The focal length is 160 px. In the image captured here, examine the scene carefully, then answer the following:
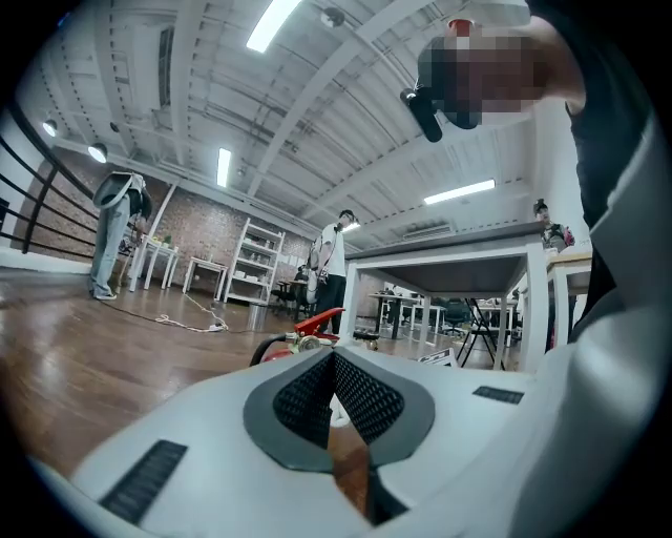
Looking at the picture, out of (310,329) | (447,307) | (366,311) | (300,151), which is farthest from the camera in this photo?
(366,311)

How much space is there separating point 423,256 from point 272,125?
3055 millimetres

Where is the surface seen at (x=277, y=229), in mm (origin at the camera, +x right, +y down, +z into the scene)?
(-1736, -1125, 4577)

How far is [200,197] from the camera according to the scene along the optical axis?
10.294ft

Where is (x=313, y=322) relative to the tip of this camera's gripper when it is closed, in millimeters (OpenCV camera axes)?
(-47, 46, 163)

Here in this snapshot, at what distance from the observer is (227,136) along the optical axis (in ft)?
6.97

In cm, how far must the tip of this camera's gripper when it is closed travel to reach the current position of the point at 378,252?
61.1

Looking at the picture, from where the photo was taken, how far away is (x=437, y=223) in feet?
13.13

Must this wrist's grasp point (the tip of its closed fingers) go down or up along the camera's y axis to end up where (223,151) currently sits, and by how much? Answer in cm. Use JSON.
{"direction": "up", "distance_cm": 191.1}

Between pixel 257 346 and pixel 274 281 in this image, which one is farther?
pixel 274 281

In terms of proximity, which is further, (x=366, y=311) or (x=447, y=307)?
(x=366, y=311)

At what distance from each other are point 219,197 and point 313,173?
258.4 centimetres

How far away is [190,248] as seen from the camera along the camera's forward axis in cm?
299.4

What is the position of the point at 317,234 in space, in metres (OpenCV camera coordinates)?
(-0.604, -1.105, 5.404)

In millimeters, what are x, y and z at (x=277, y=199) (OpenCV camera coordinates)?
(-1637, -1933, 4181)

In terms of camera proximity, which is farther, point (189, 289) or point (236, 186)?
point (236, 186)

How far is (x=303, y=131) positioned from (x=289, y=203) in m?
2.38

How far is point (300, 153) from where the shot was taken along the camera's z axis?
2610 mm

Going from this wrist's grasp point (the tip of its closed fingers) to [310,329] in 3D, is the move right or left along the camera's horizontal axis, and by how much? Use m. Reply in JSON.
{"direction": "left", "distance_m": 0.052}

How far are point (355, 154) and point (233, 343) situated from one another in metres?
3.22

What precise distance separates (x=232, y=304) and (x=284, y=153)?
130.08 inches

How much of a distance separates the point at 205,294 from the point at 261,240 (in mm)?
2028

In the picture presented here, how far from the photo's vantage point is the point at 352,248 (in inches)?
239.13

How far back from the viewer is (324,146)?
7.870ft

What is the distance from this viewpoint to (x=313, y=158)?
2694mm

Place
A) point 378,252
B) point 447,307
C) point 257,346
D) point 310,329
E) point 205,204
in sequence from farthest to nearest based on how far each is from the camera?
point 447,307 > point 205,204 > point 257,346 > point 378,252 > point 310,329

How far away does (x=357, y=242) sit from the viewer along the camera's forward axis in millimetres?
5951
